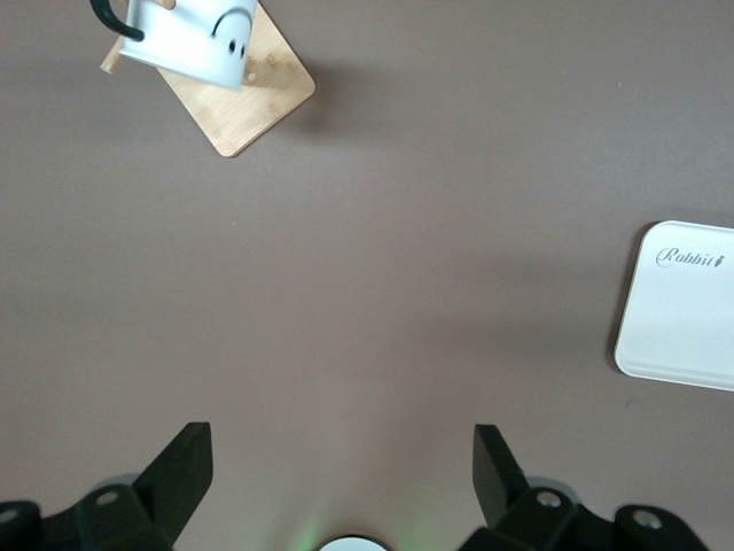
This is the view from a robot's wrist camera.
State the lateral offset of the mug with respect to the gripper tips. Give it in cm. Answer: 11.4 left
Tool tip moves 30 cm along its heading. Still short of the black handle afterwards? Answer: nope
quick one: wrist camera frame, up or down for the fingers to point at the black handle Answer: up
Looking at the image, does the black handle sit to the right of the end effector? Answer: nope
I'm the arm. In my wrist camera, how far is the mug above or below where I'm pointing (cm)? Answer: 22.1 up
